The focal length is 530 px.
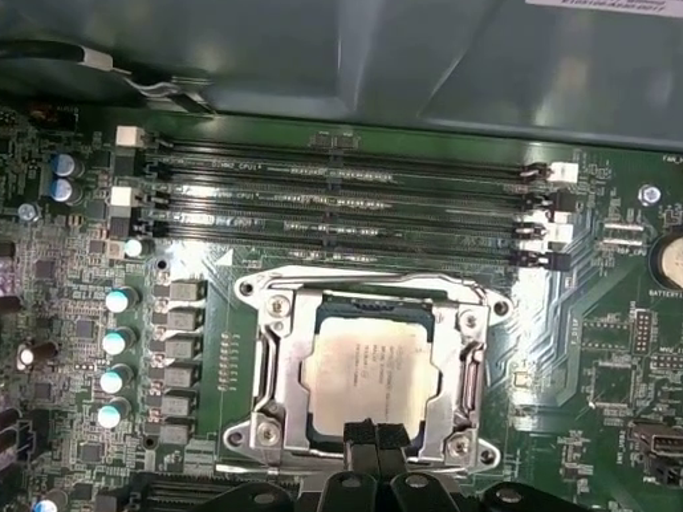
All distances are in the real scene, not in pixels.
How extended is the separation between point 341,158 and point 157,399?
11.3 cm

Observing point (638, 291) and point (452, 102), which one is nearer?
point (452, 102)

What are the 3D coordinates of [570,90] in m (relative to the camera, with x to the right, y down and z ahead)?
(0.062, -0.045, 0.141)

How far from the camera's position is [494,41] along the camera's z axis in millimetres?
111

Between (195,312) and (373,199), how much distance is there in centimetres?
7.7

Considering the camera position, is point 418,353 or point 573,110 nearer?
point 573,110

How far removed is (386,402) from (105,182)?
13.1 centimetres

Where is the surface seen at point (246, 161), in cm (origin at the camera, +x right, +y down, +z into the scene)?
(-3.5, -3.5, 19.3)

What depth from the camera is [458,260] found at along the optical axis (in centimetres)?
19.5

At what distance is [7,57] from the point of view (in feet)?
0.44

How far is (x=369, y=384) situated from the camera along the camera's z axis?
0.19 metres

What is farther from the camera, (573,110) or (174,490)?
(174,490)

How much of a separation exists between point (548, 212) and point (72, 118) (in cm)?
17.7

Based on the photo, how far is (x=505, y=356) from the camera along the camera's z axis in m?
0.20

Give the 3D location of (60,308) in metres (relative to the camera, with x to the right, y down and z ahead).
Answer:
(-0.105, 0.020, 0.196)

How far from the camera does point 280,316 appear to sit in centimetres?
19.0

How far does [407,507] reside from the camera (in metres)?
0.10

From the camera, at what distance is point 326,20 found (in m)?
0.11

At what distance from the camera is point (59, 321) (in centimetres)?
19.6

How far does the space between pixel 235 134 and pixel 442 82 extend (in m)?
0.08
